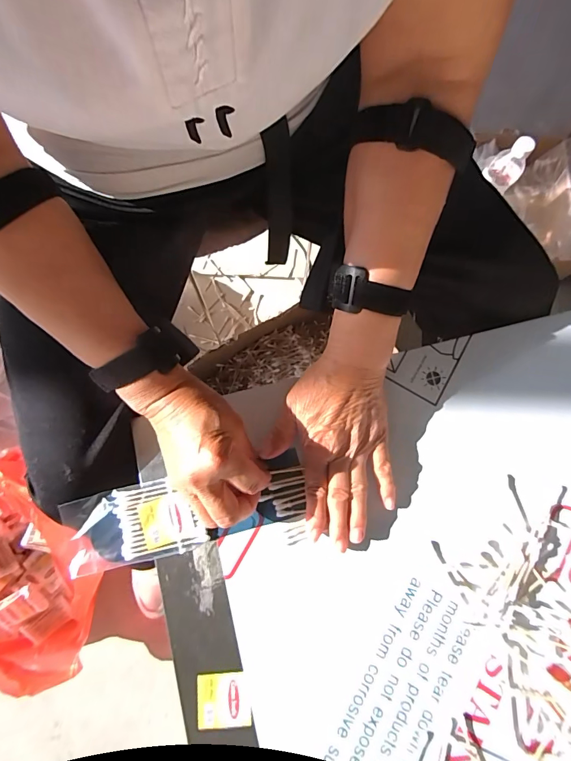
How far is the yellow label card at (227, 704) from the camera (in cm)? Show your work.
Edges: (224, 672), (224, 729)
Actual span ≈ 4.8 cm
Span in pixels = 729 − 672 = 57 px
Focal length ≈ 390 px
Distance from the camera = focal length × actual span / span in pixels = 390 × 4.8 / 57 = 32.8 cm
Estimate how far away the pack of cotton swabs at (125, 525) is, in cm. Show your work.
Edges: (71, 567), (207, 530)
Actual span ≈ 12.4 cm
Span in pixels = √((207 − 71)² + (567 − 530)²) = 141 px
Distance from the camera = focal length × actual span / span in pixels = 390 × 12.4 / 141 = 34.3 cm
